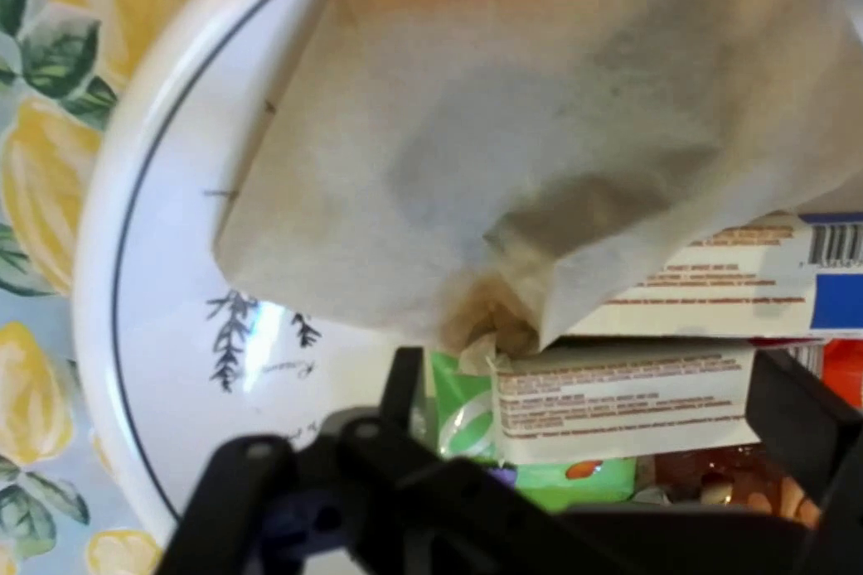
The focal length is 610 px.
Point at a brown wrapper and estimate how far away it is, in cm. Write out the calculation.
Pixel: (516, 142)
Endpoints: (246, 176), (846, 176)
Apparent span = 846 - 246 = 600 px
Real span ~ 14.7 cm
Depth = focal length * real span / apparent span = 610 * 14.7 / 600 = 14.9 cm
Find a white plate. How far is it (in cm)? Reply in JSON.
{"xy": [192, 114], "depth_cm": 14.3}
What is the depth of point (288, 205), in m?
0.161
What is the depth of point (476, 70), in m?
0.134
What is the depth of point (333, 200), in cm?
15.9
